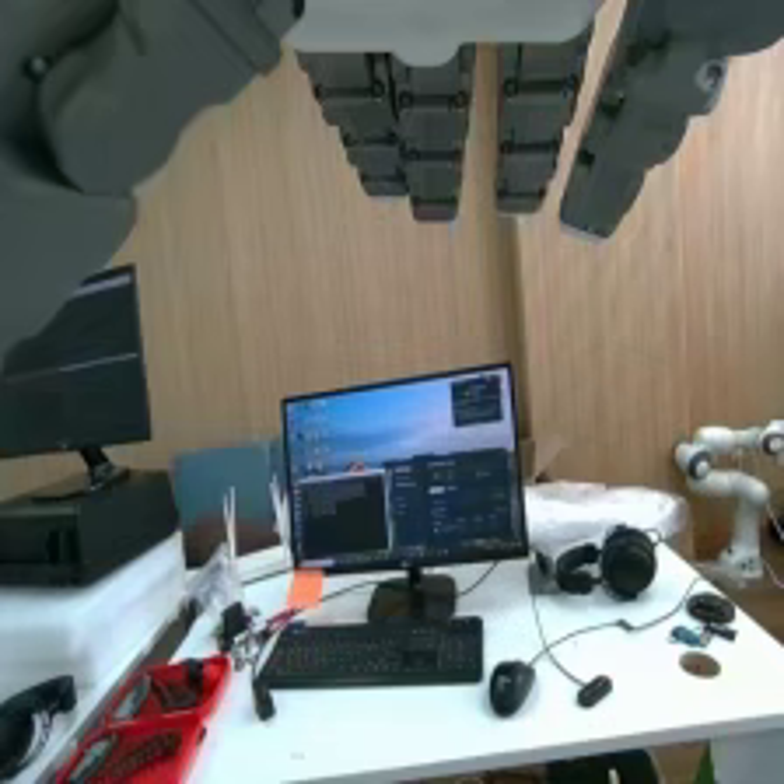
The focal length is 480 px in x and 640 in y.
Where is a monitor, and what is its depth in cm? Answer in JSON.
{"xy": [407, 470], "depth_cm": 109.6}
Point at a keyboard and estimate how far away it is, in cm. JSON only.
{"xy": [372, 652], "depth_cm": 95.7}
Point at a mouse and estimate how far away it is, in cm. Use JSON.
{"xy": [512, 687], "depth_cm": 78.8}
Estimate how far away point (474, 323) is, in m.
2.834
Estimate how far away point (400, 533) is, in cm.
109.5
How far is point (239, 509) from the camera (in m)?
2.528
